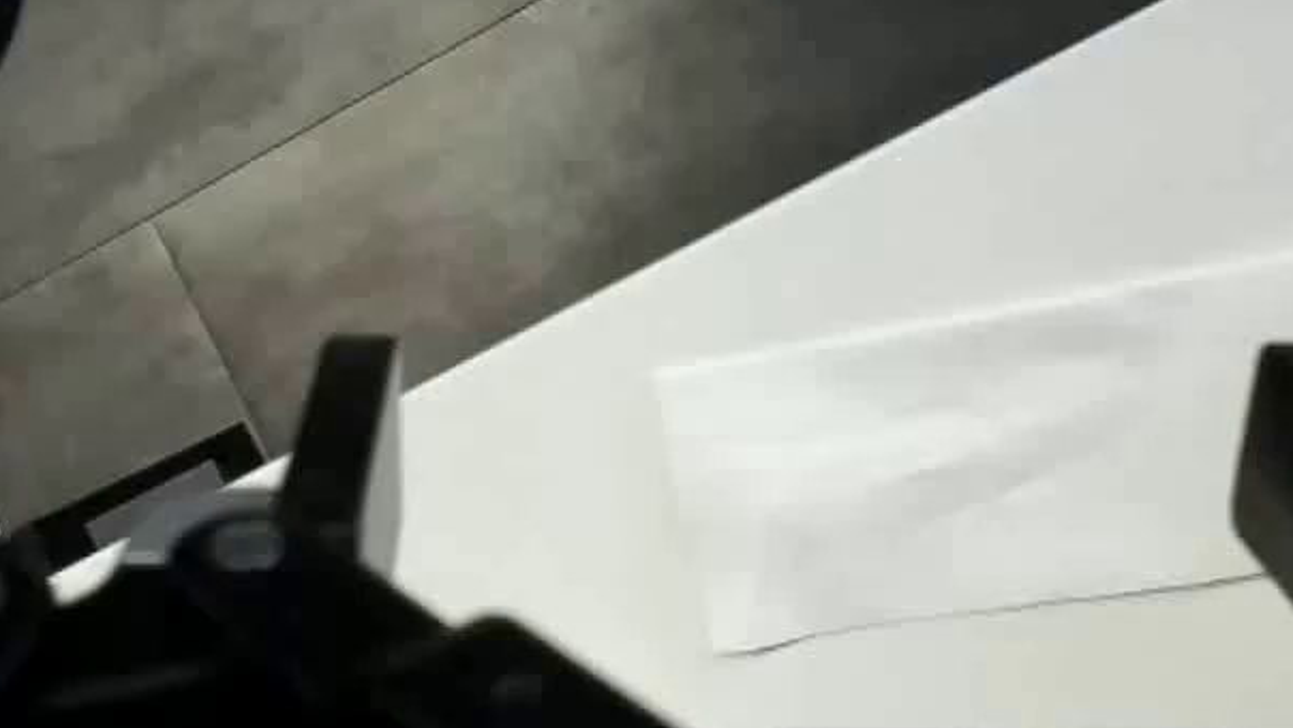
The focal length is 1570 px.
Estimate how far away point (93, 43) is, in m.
1.47
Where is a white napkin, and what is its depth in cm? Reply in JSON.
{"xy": [960, 465], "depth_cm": 43.4}
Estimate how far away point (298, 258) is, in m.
1.44
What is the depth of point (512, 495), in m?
0.46
